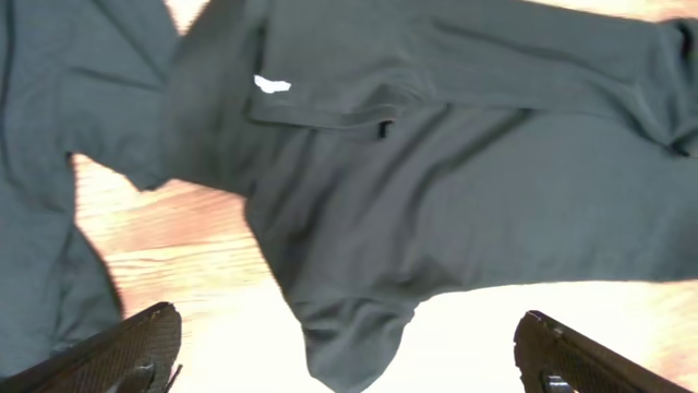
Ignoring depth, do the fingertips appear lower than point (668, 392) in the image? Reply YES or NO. NO
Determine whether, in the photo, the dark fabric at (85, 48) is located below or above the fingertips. above
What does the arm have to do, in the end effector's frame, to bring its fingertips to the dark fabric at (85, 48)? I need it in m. 0.215 left, then 0.056 up, then 0.237 forward
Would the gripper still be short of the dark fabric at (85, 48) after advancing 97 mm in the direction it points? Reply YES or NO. YES
